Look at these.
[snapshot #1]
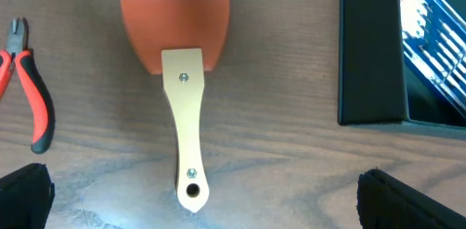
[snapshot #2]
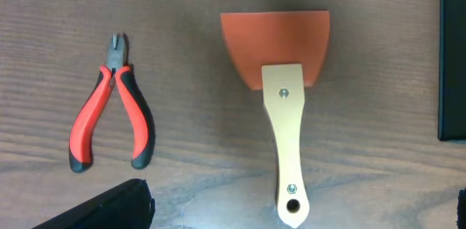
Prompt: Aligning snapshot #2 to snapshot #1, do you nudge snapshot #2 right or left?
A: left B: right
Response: A

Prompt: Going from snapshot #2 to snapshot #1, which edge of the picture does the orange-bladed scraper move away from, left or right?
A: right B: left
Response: A

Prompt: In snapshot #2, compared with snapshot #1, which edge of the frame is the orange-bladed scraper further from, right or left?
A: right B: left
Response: B

